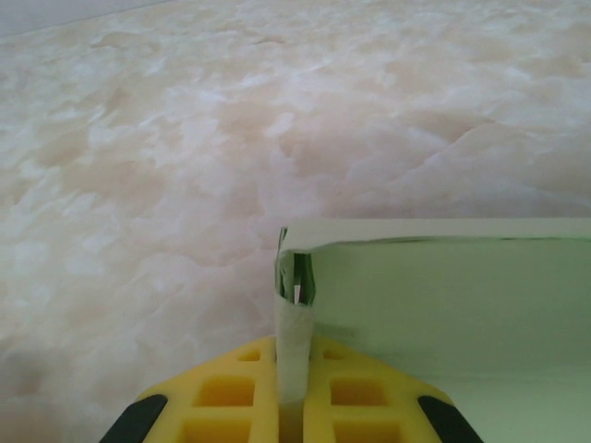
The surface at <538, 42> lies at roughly 248 mm from the camera.
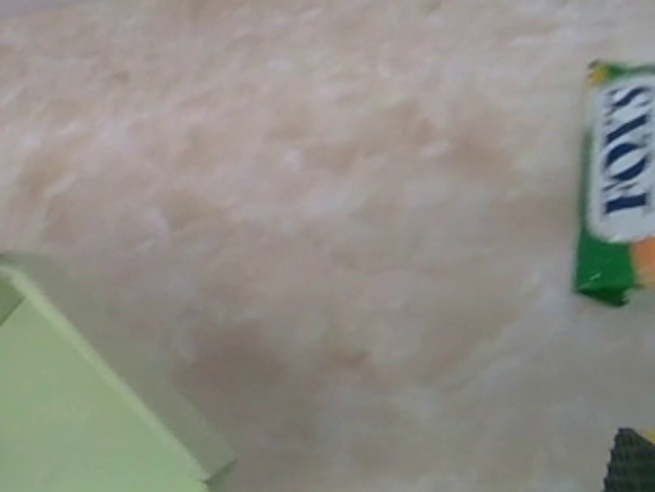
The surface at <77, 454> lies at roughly 292 mm from the camera.
